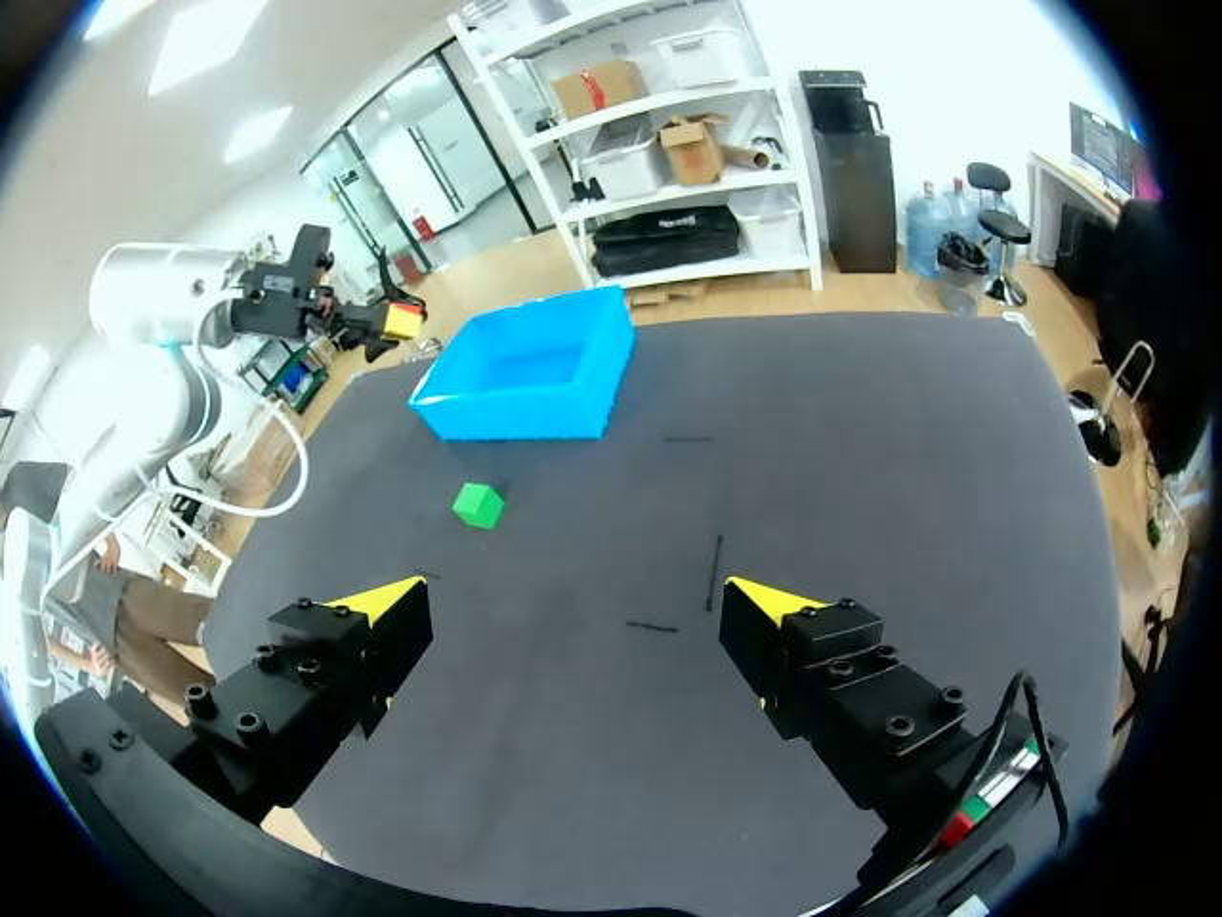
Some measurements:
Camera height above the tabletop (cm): 27
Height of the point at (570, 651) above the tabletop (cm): 0
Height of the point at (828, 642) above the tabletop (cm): 18
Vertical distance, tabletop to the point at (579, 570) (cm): 0
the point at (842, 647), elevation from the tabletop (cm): 18
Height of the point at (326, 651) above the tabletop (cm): 22
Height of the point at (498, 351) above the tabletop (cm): 2
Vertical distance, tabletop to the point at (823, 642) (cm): 18
